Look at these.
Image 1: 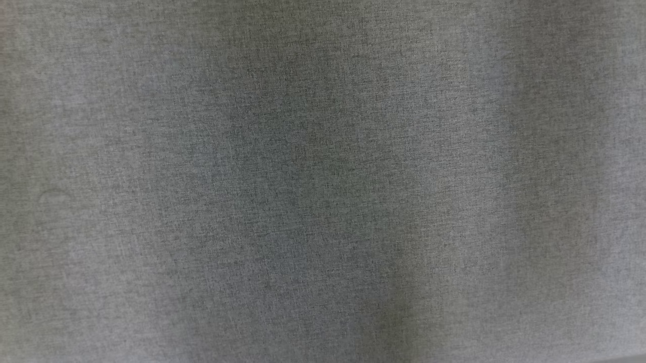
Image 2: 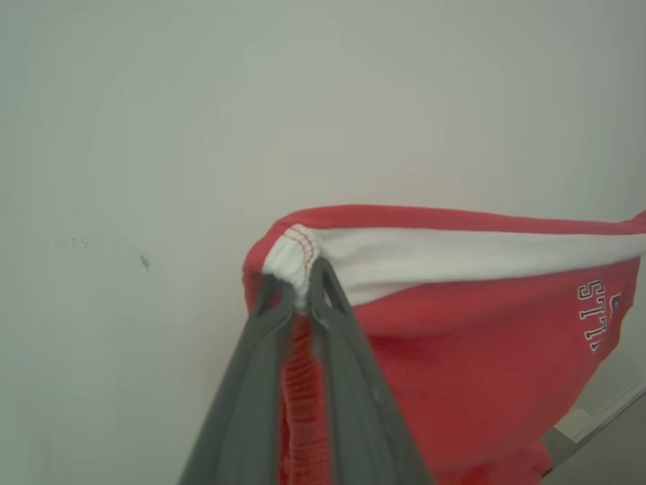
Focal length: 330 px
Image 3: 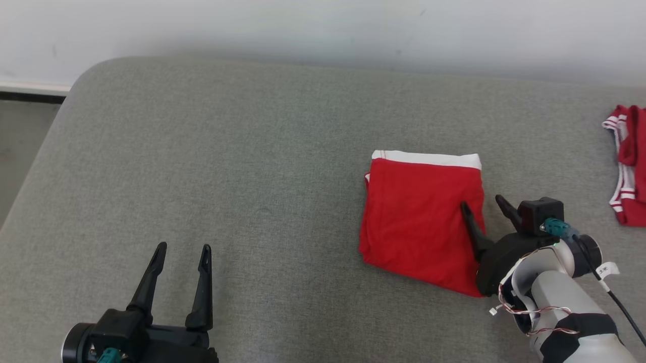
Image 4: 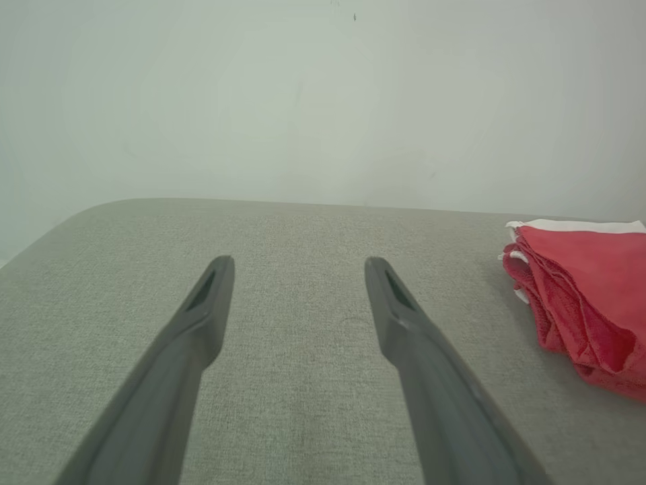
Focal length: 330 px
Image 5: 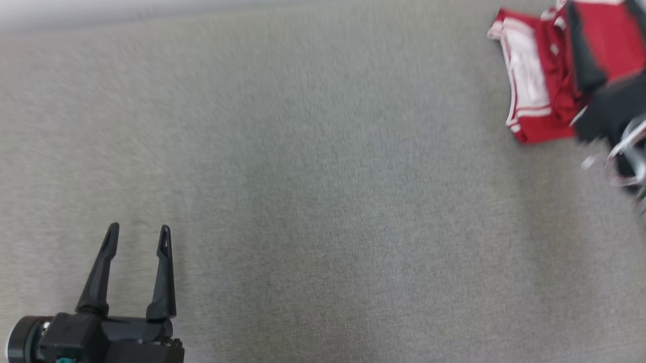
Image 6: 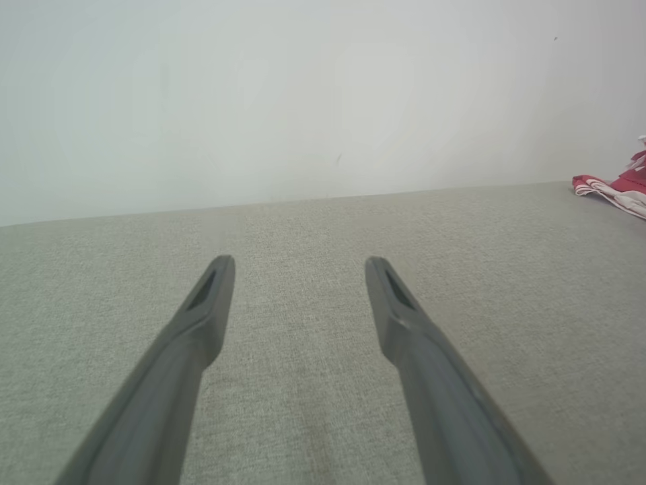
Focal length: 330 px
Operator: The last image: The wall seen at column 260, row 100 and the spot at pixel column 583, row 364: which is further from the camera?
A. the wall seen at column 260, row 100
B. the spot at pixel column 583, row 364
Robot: A
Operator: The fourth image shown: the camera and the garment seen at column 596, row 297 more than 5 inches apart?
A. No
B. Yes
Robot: B
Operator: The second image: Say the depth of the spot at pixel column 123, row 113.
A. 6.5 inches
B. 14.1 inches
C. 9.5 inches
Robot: A
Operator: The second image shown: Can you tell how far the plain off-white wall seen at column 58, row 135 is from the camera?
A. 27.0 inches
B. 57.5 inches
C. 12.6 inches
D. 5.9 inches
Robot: D
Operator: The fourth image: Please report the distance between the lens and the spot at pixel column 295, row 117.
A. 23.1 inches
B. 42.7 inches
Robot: A
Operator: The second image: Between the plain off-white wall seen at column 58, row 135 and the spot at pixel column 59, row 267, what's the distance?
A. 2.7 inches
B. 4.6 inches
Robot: A
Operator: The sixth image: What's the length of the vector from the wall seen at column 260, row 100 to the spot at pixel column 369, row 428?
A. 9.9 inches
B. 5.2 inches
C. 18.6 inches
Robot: C
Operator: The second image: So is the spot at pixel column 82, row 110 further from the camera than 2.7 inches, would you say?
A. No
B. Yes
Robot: B
